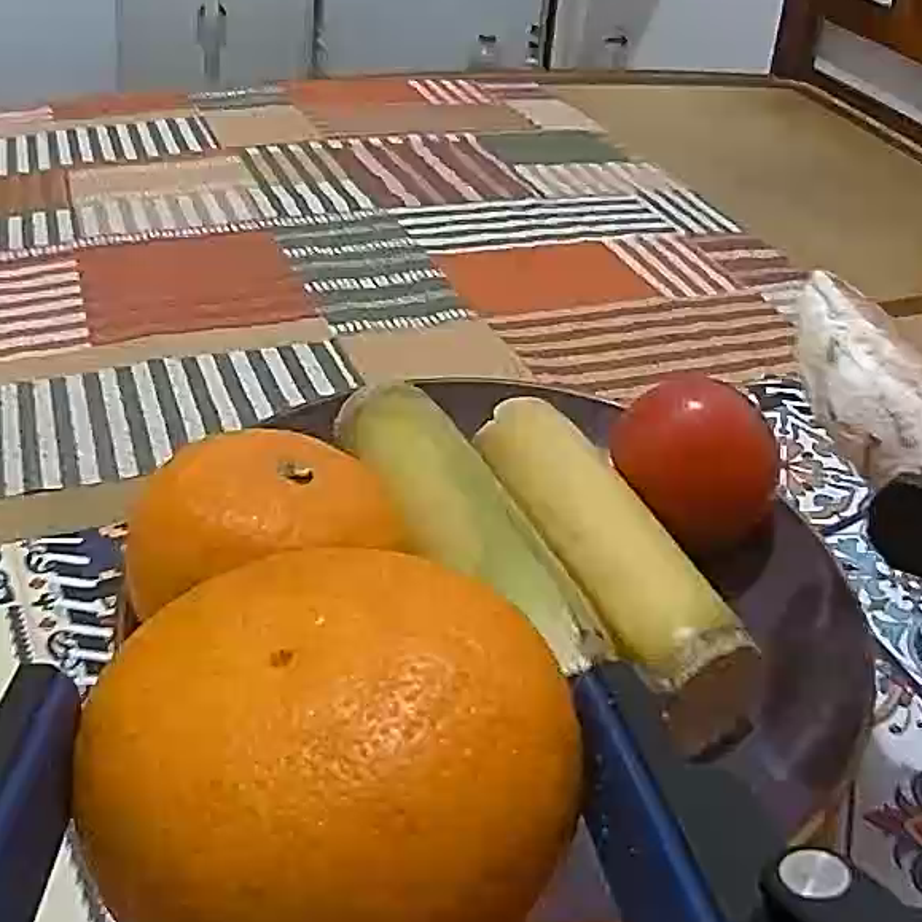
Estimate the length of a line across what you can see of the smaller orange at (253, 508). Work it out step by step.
Physical size ≈ 6.1 cm
Edges: (124, 542), (378, 476)
Size in pixels = √((378 - 124)² + (542 - 476)²) = 262 px
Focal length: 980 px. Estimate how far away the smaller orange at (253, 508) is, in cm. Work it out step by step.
Distance = focal length · physical size / size in pixels = 980 · 6.1 / 262 = 22.8 cm
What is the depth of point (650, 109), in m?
1.31
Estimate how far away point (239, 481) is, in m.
0.21
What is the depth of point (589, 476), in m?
0.26
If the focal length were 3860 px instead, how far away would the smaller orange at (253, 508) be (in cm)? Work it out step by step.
Distance = focal length · physical size / size in pixels = 3860 · 6.1 / 262 = 89.9 cm
